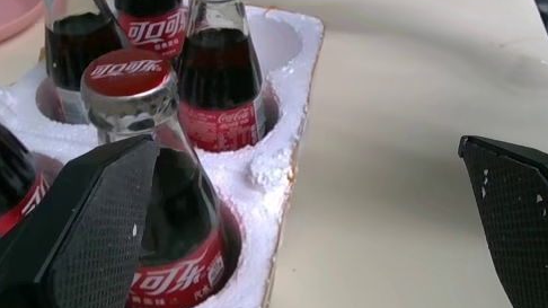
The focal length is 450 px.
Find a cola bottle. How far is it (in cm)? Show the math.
Pixel: (82, 32)
Endpoints: (45, 33), (117, 22)
Size in pixels = sqrt((117 - 45)**2 + (33 - 22)**2) = 73 px
Real size ~ 3.7 cm
Distance from the camera = focal length * real size / size in pixels = 450 * 3.7 / 73 = 22.8 cm
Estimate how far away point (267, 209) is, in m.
0.205
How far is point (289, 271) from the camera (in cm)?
28.0
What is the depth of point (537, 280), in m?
0.074
